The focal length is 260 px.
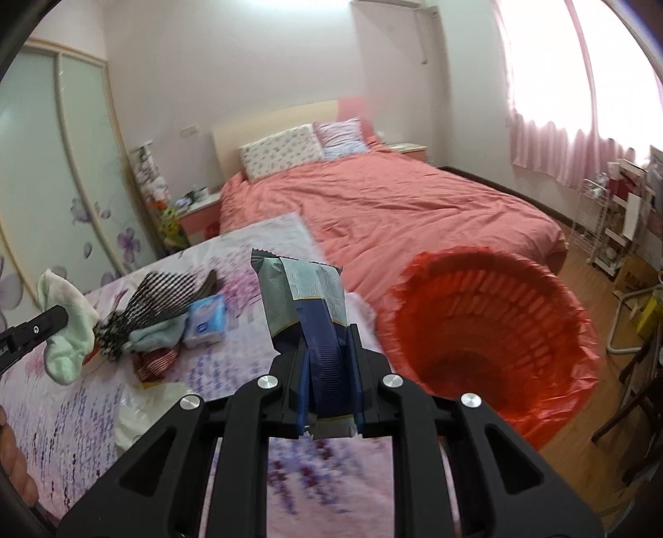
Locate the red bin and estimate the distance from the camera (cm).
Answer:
(489, 331), 37.0 cm

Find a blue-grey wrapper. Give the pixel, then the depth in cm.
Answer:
[308,302], 11.2 cm

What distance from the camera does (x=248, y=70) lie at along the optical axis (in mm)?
1630

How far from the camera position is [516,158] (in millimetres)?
1744

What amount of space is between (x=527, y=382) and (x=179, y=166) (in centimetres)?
253.9

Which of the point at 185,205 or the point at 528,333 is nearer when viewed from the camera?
the point at 528,333

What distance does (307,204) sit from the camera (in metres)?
1.29

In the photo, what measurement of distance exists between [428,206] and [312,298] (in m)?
1.06

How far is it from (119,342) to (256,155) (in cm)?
192.6

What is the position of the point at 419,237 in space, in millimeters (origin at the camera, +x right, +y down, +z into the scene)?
(293, -110, 809)

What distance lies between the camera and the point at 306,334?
0.340ft

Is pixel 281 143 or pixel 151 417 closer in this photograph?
pixel 151 417

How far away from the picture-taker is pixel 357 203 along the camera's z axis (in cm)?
119.1

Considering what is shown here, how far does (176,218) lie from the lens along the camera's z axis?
1.80 m

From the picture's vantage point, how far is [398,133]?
7.846ft

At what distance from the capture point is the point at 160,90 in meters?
1.42

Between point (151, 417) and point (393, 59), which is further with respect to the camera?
point (393, 59)

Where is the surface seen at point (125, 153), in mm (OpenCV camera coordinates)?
(-1841, -1051, 1548)

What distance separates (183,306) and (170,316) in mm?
23
